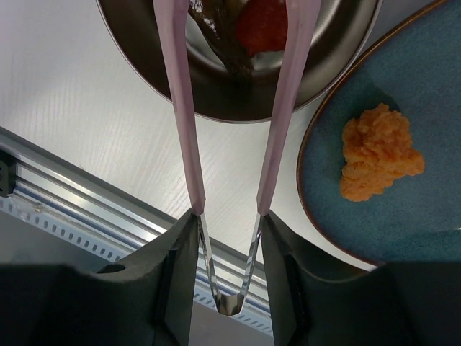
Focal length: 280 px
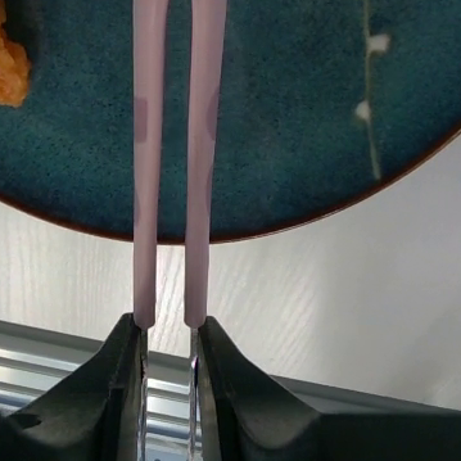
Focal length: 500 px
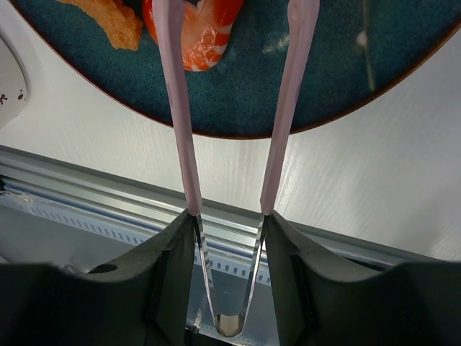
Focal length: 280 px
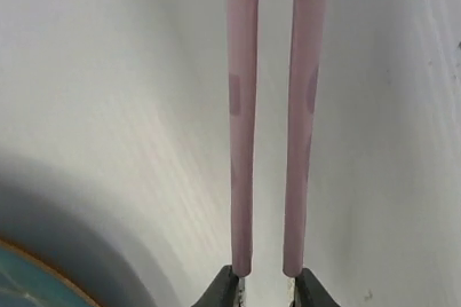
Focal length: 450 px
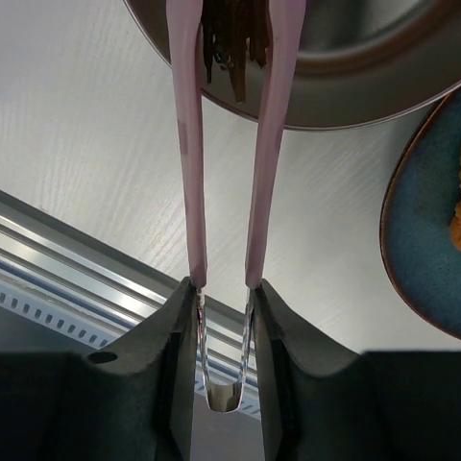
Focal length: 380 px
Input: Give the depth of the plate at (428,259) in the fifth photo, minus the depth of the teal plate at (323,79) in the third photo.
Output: 5.0 centimetres
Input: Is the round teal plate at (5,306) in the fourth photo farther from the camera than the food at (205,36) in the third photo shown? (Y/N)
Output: Y
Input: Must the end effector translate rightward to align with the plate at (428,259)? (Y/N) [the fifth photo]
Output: Y
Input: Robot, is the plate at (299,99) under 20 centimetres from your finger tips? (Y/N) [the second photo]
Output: Y
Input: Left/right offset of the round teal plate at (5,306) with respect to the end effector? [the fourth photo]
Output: Left 13.9 centimetres
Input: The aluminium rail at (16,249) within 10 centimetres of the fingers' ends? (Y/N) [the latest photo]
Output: N
